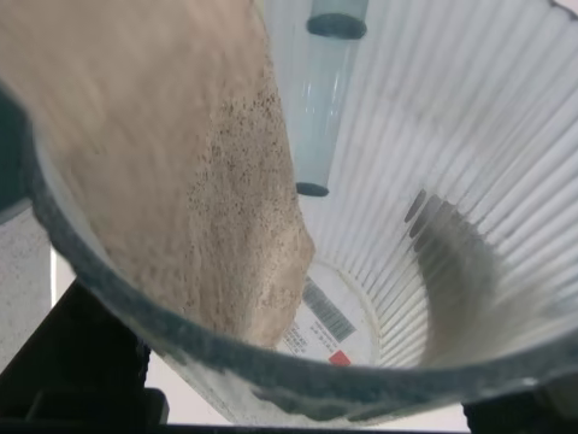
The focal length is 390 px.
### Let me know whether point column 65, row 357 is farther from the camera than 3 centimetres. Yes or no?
Yes

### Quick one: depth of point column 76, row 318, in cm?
7.5 centimetres

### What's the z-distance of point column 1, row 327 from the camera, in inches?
12.8 inches

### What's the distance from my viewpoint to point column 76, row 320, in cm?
7.5 centimetres

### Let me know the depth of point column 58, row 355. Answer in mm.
67 millimetres

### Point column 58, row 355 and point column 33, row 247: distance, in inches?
11.9 inches

